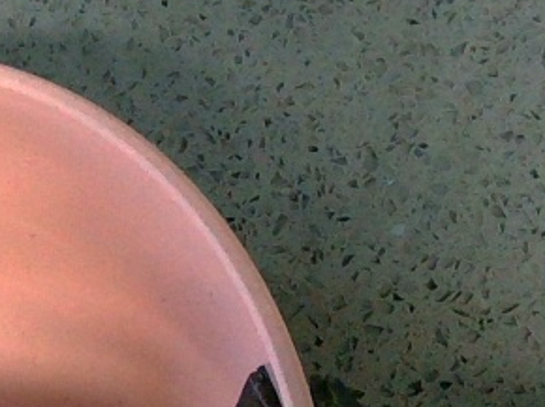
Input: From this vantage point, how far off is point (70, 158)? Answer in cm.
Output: 10.4 centimeters.
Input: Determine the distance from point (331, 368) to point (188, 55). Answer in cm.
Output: 7.6 centimeters.
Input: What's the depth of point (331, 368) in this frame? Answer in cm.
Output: 14.5 centimeters.
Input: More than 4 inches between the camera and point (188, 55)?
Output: Yep.
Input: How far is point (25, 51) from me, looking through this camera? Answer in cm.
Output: 17.4 centimeters.
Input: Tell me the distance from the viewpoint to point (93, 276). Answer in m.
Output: 0.126 meters.
